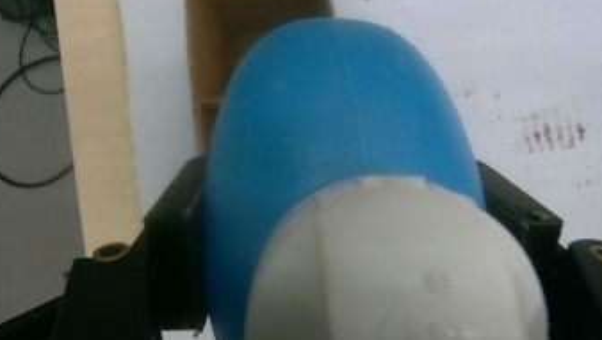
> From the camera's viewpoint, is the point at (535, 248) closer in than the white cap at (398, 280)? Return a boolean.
False
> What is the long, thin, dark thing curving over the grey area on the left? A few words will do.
A black cable
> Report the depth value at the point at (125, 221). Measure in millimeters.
449
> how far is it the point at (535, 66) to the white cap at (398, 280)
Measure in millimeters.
447
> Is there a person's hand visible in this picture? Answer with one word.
No
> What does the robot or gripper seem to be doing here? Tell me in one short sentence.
It seems to be gripping a plastic bottle between its black jaws.
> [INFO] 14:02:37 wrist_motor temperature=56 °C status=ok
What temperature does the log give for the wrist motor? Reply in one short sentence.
The log gives the wrist motor temperature as 56 °C.
